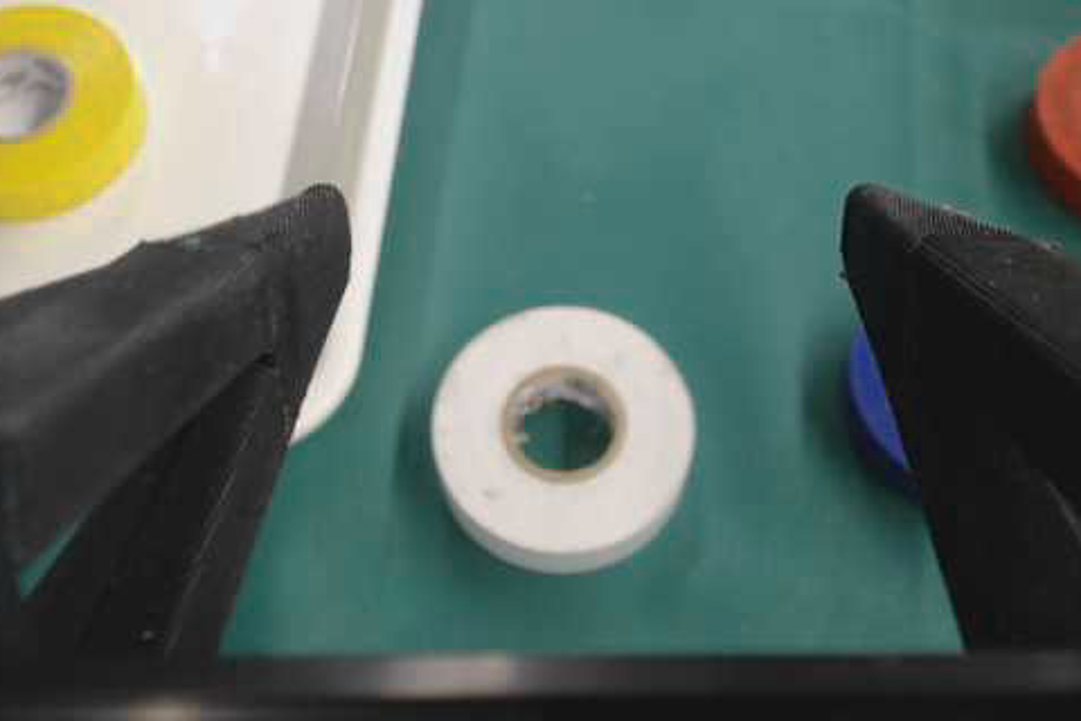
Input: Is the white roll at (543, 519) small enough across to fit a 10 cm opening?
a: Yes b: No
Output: a
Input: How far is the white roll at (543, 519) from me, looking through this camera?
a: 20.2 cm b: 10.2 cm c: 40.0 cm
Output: c
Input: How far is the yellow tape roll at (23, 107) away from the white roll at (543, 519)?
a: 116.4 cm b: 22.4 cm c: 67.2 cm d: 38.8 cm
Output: b
